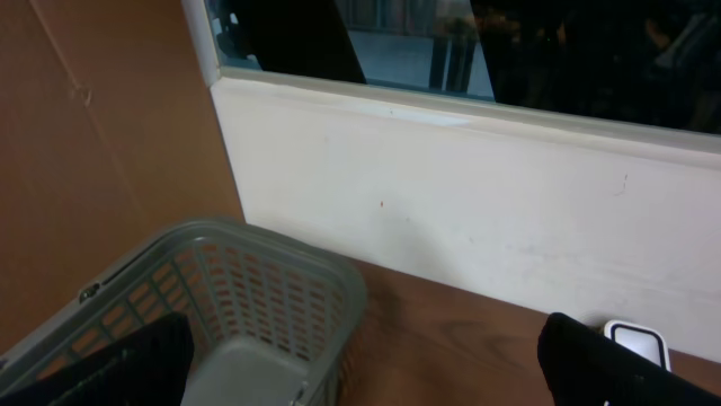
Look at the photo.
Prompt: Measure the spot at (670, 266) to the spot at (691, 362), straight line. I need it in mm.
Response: 214

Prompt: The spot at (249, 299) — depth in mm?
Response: 556

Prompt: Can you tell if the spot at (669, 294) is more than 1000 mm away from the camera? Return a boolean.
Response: false

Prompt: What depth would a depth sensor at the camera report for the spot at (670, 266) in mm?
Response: 560

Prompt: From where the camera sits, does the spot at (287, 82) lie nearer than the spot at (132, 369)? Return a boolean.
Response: false

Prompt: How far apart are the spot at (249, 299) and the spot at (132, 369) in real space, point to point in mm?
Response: 512

